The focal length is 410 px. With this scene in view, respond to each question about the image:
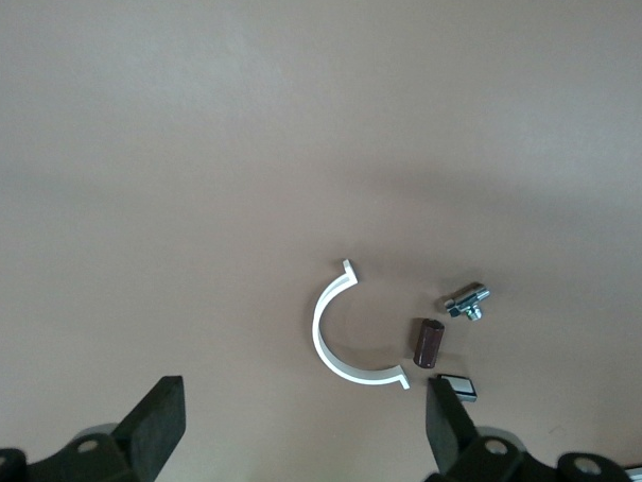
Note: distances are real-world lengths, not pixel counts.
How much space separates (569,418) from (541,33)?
0.530 meters

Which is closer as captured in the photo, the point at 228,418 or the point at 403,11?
the point at 403,11

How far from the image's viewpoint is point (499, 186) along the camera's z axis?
1.654 ft

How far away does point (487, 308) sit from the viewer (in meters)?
0.549

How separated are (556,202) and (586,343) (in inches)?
8.35

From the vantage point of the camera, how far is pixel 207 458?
0.633 meters

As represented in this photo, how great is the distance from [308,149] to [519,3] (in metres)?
0.284

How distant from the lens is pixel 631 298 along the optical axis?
0.538 meters

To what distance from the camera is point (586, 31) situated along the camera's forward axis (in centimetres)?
45.3

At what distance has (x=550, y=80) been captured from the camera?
468 mm

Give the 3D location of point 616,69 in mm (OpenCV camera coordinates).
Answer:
(340, -197, 463)

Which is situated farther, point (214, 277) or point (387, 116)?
point (214, 277)

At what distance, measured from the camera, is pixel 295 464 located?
0.631 metres

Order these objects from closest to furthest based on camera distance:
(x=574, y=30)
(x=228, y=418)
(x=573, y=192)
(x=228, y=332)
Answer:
(x=574, y=30) → (x=573, y=192) → (x=228, y=332) → (x=228, y=418)

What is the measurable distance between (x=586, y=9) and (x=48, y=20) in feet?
1.973

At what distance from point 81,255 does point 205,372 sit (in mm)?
231

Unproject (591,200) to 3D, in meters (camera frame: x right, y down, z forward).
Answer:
(0.340, -0.051, 0.504)

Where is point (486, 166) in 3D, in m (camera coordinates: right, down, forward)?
(0.203, -0.092, 0.498)

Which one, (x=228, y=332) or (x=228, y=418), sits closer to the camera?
(x=228, y=332)

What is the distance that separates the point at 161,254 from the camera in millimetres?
543

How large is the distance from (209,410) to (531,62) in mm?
628

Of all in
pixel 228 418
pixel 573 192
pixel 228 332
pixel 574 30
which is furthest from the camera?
pixel 228 418

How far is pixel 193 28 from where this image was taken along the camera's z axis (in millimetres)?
467
